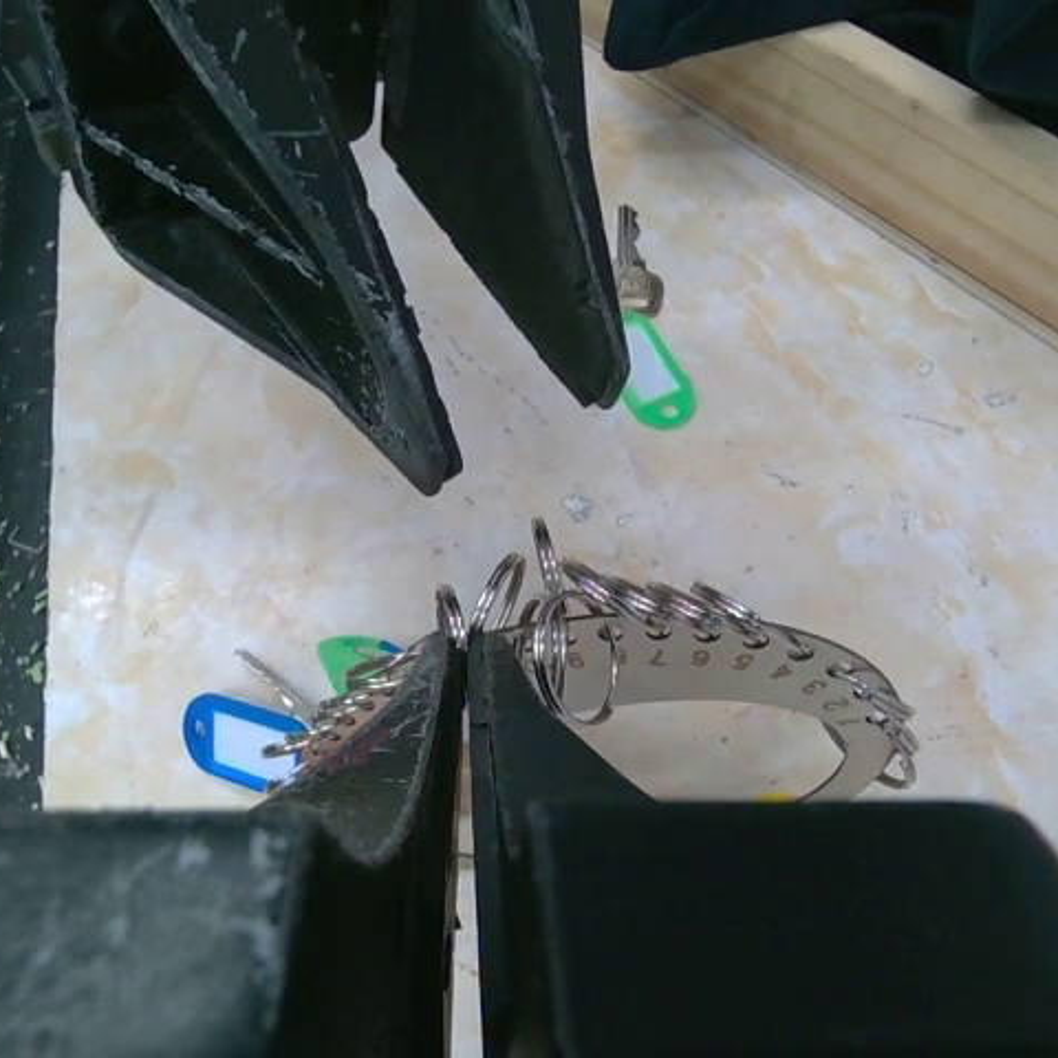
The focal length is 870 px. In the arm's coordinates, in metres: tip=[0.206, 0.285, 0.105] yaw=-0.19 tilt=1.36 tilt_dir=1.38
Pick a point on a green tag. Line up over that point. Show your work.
Green tag: at (660, 395)
Going straight down, the gripper lands at: (479, 776)
Gap right in the image ≈ 0.059 m
Gap up in the image ≈ 0.123 m
Image right, in the arm's axes = (cos(yaw), sin(yaw)) = (cos(-0.19), sin(-0.19)) = (0.982, -0.189)
Image up, in the arm's axes = (-sin(yaw), cos(yaw)) = (0.189, 0.982)
Move = gap right * image right + gap up * image up = 0.059 * (0.982, -0.189) + 0.123 * (0.189, 0.982) = (0.081, 0.110) m
Target = tip + move = (0.206, 0.285) + (0.081, 0.110) = (0.287, 0.395) m
Distance to move = sqrt(0.081^2 + 0.110^2) = 0.137 m
Already lined up (within 0.02 m)? 0.137 >= 0.02, so no
